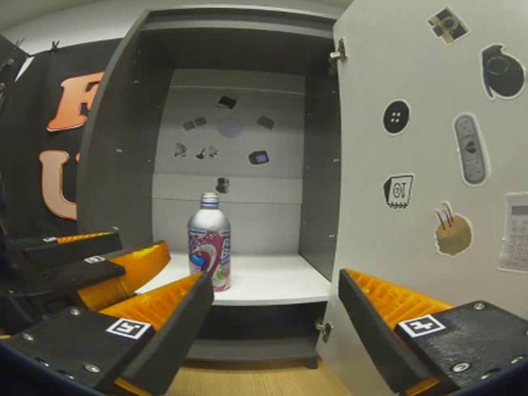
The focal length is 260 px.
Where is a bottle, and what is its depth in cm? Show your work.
Position in the image: (209, 222)
Edge pixels: (188, 242), (229, 242)
Size in the image = 229 - 188 = 41 px
True size ≈ 5.6 cm
Depth = focal length * true size / size in the image = 260 * 5.6 / 41 = 35.5 cm
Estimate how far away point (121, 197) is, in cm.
39.6
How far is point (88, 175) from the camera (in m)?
0.28
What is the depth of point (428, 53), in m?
0.17
